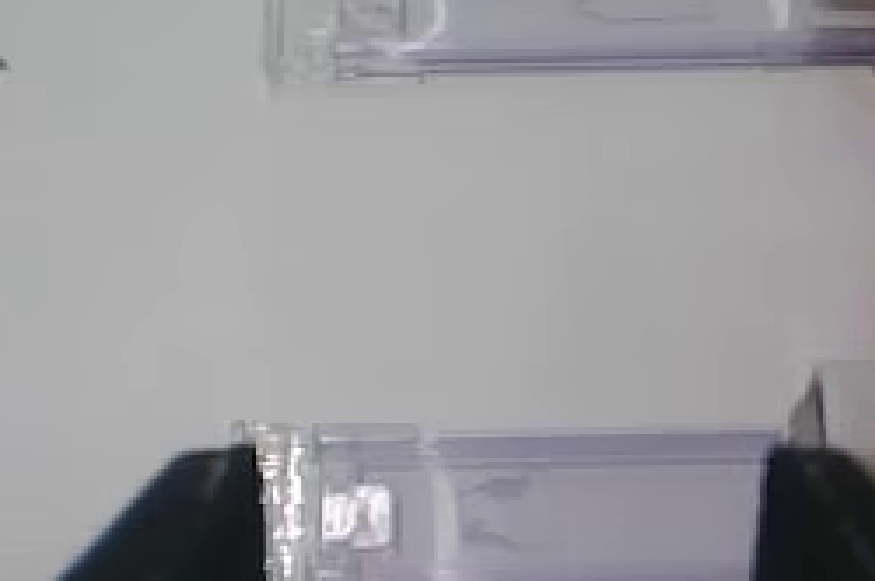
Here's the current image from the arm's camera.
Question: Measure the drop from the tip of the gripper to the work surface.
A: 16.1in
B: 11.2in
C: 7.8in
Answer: C

